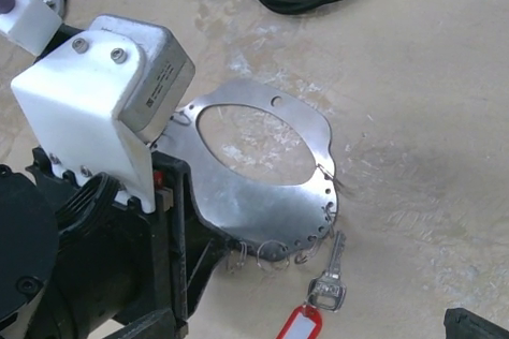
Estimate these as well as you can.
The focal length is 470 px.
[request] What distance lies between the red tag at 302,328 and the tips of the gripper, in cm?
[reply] 16.3 cm
